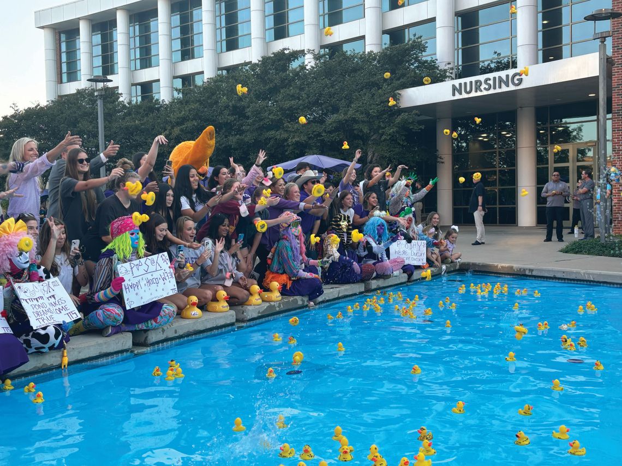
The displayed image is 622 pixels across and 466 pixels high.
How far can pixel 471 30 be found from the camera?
26.2 meters

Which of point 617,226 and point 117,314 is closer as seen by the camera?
point 117,314

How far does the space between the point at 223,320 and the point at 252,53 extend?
28.1m

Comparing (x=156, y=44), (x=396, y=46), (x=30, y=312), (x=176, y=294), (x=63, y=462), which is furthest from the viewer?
(x=156, y=44)

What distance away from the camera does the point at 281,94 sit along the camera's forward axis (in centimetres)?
2566

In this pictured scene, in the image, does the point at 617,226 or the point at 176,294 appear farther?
the point at 617,226

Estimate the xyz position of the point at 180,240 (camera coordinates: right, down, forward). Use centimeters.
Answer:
(-158, 9, 760)

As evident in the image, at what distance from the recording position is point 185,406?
512 cm

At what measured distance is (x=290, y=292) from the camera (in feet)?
29.9

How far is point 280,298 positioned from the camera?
886 centimetres

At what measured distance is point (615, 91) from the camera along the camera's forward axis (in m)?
16.9

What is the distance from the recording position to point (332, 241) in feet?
32.7

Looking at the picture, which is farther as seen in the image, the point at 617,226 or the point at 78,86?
the point at 78,86

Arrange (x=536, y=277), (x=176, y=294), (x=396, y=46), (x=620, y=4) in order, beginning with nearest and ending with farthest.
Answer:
1. (x=176, y=294)
2. (x=536, y=277)
3. (x=620, y=4)
4. (x=396, y=46)

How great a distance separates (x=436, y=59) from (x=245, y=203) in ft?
64.7

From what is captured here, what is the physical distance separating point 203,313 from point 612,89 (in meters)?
14.6

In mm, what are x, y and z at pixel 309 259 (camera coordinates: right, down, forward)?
(-29, 401, 9398)

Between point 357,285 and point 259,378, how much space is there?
15.3ft

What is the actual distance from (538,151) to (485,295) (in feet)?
53.5

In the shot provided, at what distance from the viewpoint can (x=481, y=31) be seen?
85.1ft

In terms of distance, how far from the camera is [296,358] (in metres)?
6.29

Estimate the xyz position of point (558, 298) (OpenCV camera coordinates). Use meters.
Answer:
(3.85, 1.02, 9.76)

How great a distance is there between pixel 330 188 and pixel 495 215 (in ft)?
58.4
